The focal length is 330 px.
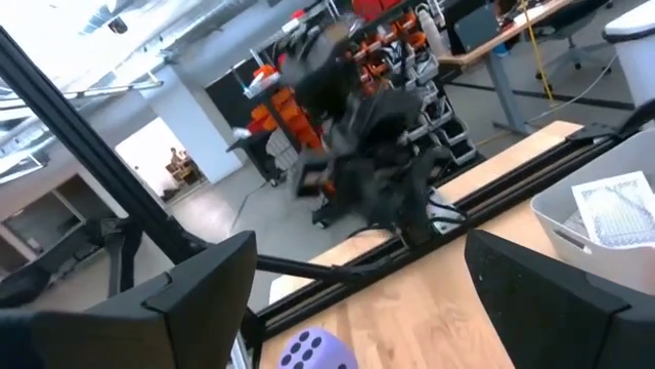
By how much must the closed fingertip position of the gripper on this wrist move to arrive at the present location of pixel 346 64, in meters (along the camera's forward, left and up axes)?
(0.237, -0.008, 0.146)

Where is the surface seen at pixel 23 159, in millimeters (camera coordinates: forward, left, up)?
(4215, 3923, 343)

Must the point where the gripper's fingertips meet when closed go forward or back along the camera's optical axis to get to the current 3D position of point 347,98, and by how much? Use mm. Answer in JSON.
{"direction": "forward", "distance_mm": 253}

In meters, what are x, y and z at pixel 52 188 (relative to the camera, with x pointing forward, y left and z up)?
(4.367, 3.673, -0.026)

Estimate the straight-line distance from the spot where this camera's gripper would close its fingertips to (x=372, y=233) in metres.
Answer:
0.634

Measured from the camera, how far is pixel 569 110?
2225mm

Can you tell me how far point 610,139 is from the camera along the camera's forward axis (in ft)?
1.759

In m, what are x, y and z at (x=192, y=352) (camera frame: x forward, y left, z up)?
(0.068, 0.028, -0.034)

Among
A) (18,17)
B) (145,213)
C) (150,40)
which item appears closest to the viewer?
(145,213)

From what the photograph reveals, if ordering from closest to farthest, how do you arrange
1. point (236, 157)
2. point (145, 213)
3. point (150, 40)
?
1. point (145, 213)
2. point (150, 40)
3. point (236, 157)

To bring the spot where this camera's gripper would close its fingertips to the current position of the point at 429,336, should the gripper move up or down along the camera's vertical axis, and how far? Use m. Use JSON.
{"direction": "down", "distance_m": 0.184}

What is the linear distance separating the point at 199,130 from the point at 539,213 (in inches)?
194.06

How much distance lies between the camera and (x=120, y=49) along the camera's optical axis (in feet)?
12.605

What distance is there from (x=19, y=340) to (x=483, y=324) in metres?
0.473

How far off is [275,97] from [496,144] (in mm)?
1621

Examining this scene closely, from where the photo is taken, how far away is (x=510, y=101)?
2.278m

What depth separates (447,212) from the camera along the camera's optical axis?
1.970 feet

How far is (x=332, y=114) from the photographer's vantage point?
14.82 inches

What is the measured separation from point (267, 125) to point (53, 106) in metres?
2.148

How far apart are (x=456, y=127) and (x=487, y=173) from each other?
5.163 ft

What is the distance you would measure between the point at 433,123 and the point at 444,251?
1685 mm

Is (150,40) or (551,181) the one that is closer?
(551,181)

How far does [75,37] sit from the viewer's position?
358.2 centimetres

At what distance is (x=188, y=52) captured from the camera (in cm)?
446.4

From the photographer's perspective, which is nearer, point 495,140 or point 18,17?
point 495,140

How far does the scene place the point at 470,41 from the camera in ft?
6.290
